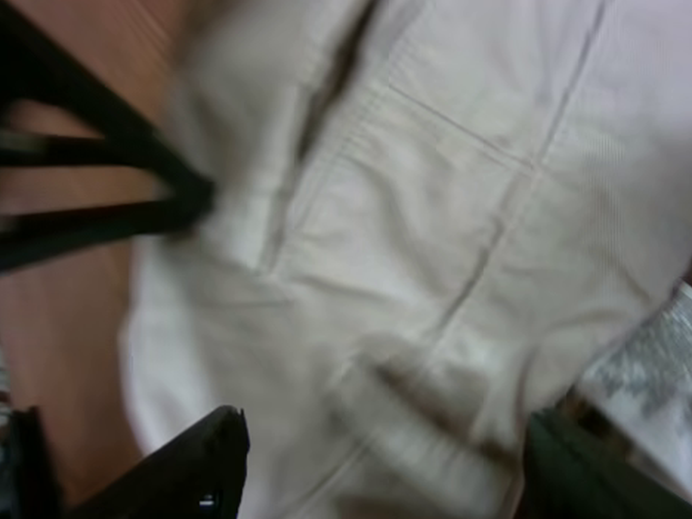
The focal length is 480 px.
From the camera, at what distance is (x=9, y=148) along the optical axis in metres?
0.121

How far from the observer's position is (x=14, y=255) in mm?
124

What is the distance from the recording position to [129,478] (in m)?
0.065

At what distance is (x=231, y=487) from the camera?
3.53 inches

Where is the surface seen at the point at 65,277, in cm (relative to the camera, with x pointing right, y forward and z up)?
(-25.0, 44.9, -1.6)

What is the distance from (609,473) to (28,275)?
58.0 cm

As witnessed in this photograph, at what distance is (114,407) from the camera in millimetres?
368

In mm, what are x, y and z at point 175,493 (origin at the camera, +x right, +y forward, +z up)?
(-23, 68, -32)

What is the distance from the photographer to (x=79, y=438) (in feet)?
1.337

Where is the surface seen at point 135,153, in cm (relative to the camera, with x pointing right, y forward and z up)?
(-6.1, 14.4, 3.1)

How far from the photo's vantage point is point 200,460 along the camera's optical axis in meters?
0.075

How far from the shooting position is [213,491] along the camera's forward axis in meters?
0.081

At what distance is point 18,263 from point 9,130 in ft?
0.107

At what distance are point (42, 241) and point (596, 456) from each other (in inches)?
5.27

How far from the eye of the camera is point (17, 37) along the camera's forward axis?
110 millimetres

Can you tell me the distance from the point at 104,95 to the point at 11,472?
1.432 feet
